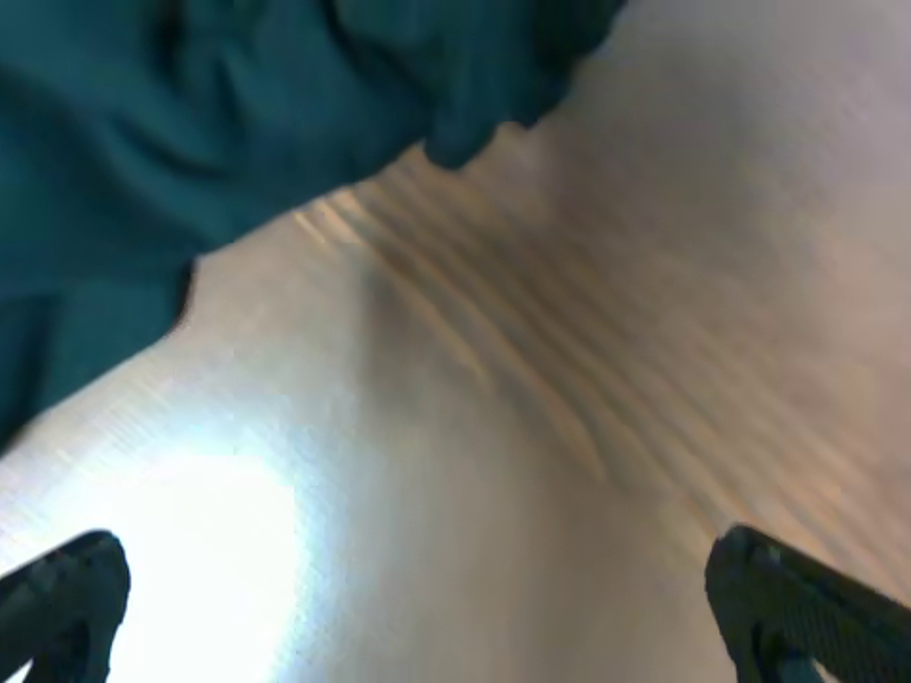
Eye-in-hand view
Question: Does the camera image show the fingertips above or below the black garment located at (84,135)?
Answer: below

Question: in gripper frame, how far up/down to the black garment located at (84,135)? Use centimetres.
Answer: up by 4.5 centimetres

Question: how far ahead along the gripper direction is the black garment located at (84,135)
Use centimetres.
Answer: 13.9 centimetres

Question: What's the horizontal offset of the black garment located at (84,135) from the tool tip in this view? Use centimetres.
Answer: left by 11.0 centimetres

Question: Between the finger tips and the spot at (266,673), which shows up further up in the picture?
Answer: the finger tips

